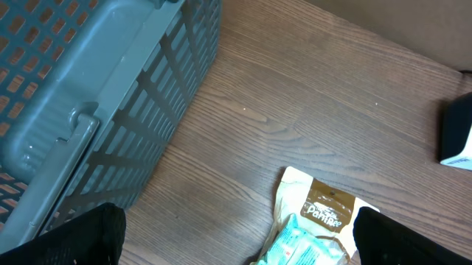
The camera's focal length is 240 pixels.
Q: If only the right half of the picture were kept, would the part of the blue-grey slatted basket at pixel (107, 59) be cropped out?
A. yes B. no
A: A. yes
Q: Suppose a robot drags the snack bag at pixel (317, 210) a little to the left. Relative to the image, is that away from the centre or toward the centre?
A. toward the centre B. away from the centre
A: A. toward the centre
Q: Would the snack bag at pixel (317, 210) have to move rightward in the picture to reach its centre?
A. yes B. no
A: B. no
